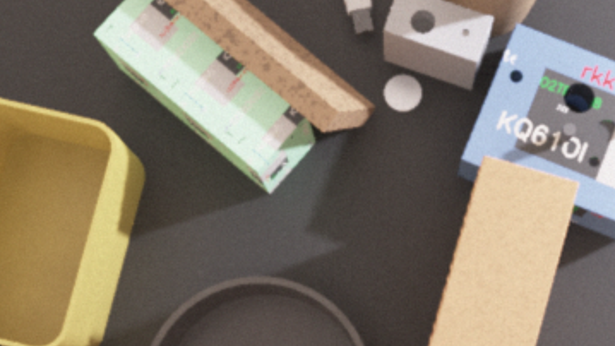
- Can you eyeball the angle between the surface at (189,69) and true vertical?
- About 90 degrees.
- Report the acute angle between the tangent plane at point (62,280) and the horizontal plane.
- About 0 degrees.
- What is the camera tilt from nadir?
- About 12 degrees.
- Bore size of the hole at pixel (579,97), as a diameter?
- About 2 cm.
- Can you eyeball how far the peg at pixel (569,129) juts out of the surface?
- About 2 cm.
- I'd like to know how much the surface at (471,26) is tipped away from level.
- About 5 degrees.
